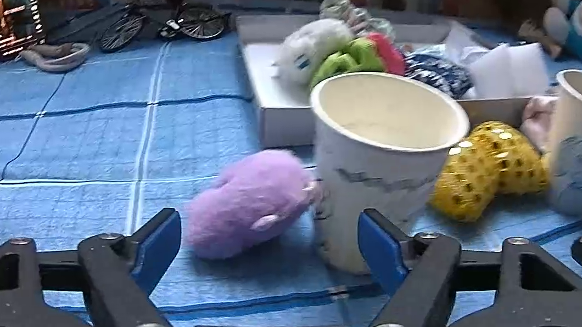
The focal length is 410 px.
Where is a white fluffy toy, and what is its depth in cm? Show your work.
Location: (310, 44)
Edge pixels: (280, 79), (337, 19)
Span in pixels = √((337 − 280)² + (79 − 19)²) = 83 px
Physical span ≈ 7.7 cm
Distance = focal length × physical span ÷ span in pixels = 410 × 7.7 ÷ 83 = 38.0 cm
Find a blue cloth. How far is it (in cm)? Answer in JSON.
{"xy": [57, 160], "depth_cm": 28.1}
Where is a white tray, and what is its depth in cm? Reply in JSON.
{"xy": [286, 123], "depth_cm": 29.7}
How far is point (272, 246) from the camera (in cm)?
22.5
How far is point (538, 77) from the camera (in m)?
0.322
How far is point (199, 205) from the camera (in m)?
0.212
